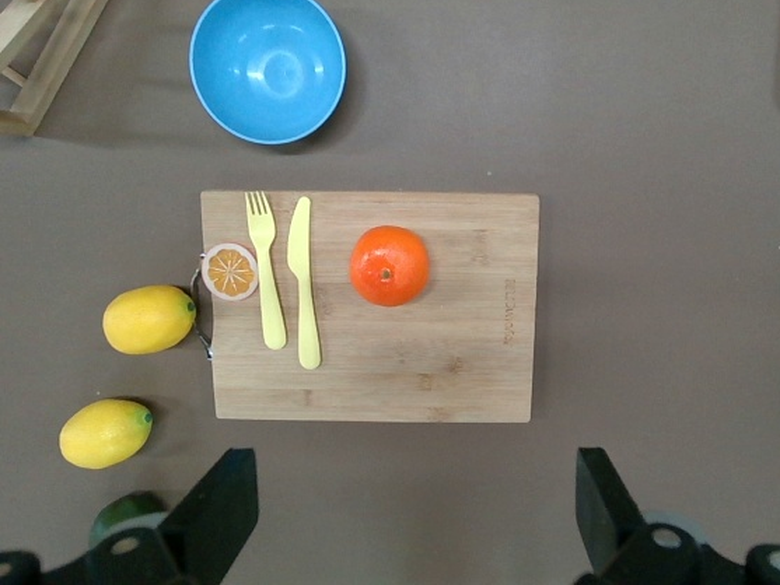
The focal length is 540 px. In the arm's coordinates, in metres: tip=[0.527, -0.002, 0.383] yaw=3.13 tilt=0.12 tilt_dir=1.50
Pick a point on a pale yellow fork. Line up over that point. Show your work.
Pale yellow fork: pixel (262, 228)
Going straight down, the gripper lands at: (444, 240)
Gap right in the image ≈ -0.174 m
Gap up in the image ≈ 0.016 m
Image right, in the arm's axes = (cos(yaw), sin(yaw)) = (cos(3.13), sin(3.13)) = (-1.000, 0.012)
Image up, in the arm's axes = (-sin(yaw), cos(yaw)) = (-0.012, -1.000)
Move = gap right * image right + gap up * image up = -0.174 * (-1.000, 0.012) + 0.016 * (-0.012, -1.000) = (0.174, -0.018) m
Goal = tip + move = (0.527, -0.002) + (0.174, -0.018) = (0.701, -0.020) m
Length of the move = sqrt(0.174^2 + (-0.018)^2) = 0.175 m
Lined up before moving (within 0.02 m)? 0.175 >= 0.02, so no
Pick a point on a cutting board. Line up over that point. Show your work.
Cutting board: pixel (443, 357)
Going straight down, the gripper lands at: (444, 240)
Gap right in the image ≈ -0.004 m
Gap up in the image ≈ -0.120 m
Image right, in the arm's axes = (cos(yaw), sin(yaw)) = (cos(3.13), sin(3.13)) = (-1.000, 0.012)
Image up, in the arm's axes = (-sin(yaw), cos(yaw)) = (-0.012, -1.000)
Move = gap right * image right + gap up * image up = -0.004 * (-1.000, 0.012) + (-0.120) * (-0.012, -1.000) = (0.005, 0.120) m
Goal = tip + move = (0.527, -0.002) + (0.005, 0.120) = (0.532, 0.118) m
Length of the move = sqrt(0.005^2 + 0.120^2) = 0.120 m
Lined up before moving (within 0.02 m)? 0.120 >= 0.02, so no
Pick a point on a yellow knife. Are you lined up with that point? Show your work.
Yellow knife: pixel (300, 228)
Going straight down, the gripper lands at: (444, 240)
Gap right in the image ≈ -0.139 m
Gap up in the image ≈ 0.014 m
Image right, in the arm's axes = (cos(yaw), sin(yaw)) = (cos(3.13), sin(3.13)) = (-1.000, 0.012)
Image up, in the arm's axes = (-sin(yaw), cos(yaw)) = (-0.012, -1.000)
Move = gap right * image right + gap up * image up = -0.139 * (-1.000, 0.012) + 0.014 * (-0.012, -1.000) = (0.139, -0.016) m
Goal = tip + move = (0.527, -0.002) + (0.139, -0.016) = (0.666, -0.018) m
Length of the move = sqrt(0.139^2 + (-0.016)^2) = 0.140 m
Lined up (within 0.02 m)? 0.140 >= 0.02, so no
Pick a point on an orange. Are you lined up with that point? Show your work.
Orange: pixel (390, 259)
Going straight down, the gripper lands at: (444, 240)
Gap right in the image ≈ -0.047 m
Gap up in the image ≈ -0.007 m
Image right, in the arm's axes = (cos(yaw), sin(yaw)) = (cos(3.13), sin(3.13)) = (-1.000, 0.012)
Image up, in the arm's axes = (-sin(yaw), cos(yaw)) = (-0.012, -1.000)
Move = gap right * image right + gap up * image up = -0.047 * (-1.000, 0.012) + (-0.007) * (-0.012, -1.000) = (0.047, 0.006) m
Goal = tip + move = (0.527, -0.002) + (0.047, 0.006) = (0.574, 0.004) m
Length of the move = sqrt(0.047^2 + 0.006^2) = 0.047 m
Lined up (within 0.02 m)? 0.047 >= 0.02, so no
